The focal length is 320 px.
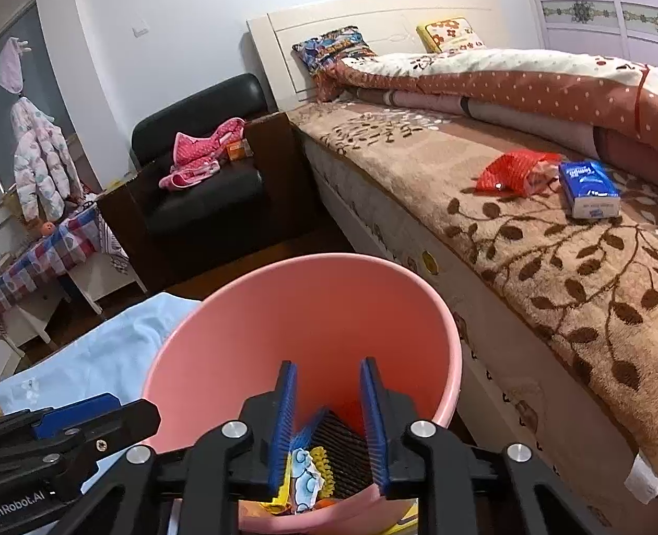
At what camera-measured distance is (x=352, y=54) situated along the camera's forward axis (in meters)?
1.406

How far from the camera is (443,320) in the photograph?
18.4cm

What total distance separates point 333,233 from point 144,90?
4.779 ft

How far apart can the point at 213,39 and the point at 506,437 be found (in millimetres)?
2119

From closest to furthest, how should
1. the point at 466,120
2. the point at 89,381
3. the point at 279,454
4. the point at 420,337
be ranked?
the point at 279,454, the point at 420,337, the point at 89,381, the point at 466,120

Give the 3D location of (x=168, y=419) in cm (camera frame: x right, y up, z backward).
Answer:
(-11.8, -11.0, -19.5)

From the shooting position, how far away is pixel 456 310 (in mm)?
400

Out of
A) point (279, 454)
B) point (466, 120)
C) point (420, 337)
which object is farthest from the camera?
point (466, 120)

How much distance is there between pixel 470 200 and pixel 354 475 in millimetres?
319

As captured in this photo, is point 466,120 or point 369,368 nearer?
point 369,368

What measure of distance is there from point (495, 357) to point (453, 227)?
15.7 cm

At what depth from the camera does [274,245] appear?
140.9 cm

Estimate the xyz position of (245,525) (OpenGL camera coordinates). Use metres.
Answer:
(-0.039, -0.117, -0.108)

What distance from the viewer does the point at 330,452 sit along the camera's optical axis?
297mm

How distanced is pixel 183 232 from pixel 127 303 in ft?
1.770

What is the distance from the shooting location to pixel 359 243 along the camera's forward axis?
90.8 centimetres

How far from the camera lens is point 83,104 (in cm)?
131.5

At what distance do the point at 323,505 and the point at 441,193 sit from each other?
371mm

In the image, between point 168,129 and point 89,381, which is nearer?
point 89,381

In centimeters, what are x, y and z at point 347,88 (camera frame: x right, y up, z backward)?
(8.3, 83.0, -132.8)

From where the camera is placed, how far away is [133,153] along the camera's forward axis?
1594 mm

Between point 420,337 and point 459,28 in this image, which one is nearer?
point 420,337

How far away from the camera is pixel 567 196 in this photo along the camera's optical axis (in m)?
0.257
